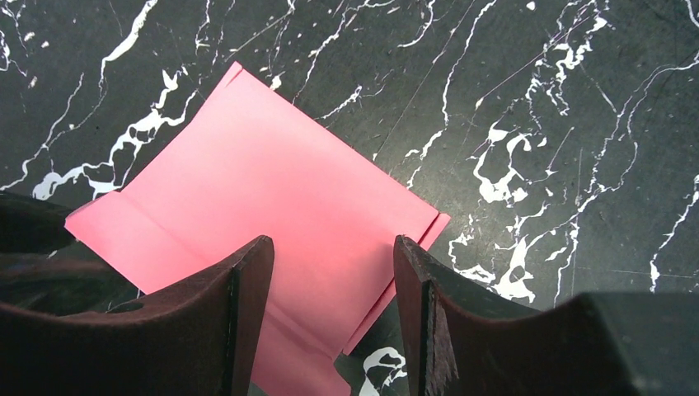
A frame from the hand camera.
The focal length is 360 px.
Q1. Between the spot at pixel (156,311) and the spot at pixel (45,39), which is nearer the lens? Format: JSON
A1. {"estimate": "spot at pixel (156,311)"}

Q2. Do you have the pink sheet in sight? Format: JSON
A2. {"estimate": true}

